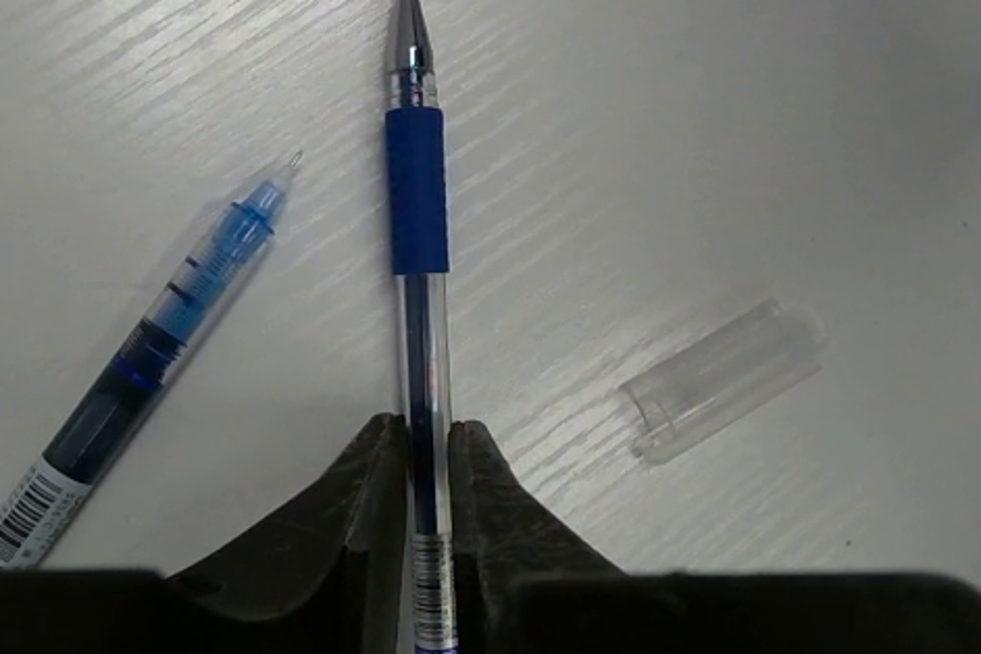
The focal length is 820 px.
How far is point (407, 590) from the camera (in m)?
0.154
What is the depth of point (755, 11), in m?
0.166
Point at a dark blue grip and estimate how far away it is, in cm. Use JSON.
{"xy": [415, 130], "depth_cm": 14.2}
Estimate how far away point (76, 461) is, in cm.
13.1
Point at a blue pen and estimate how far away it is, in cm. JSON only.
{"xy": [105, 421], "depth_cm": 13.3}
